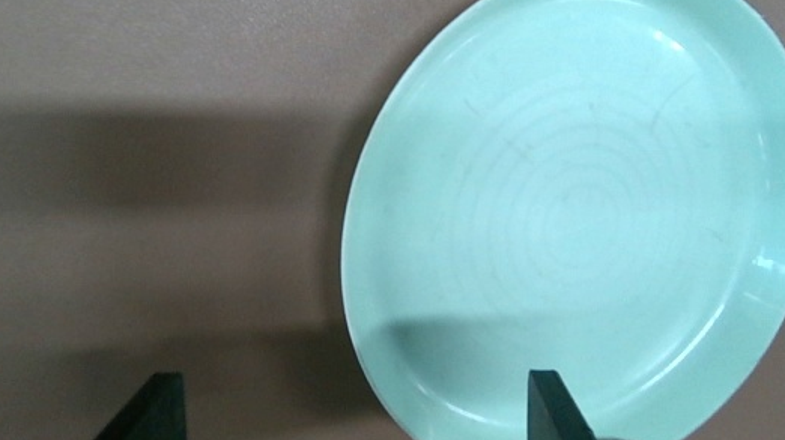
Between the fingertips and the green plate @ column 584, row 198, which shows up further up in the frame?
The green plate @ column 584, row 198.

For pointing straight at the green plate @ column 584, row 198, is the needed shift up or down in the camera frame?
Up.

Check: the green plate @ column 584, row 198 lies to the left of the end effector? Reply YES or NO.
NO.

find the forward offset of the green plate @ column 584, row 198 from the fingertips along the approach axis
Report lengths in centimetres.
5.0 centimeters.

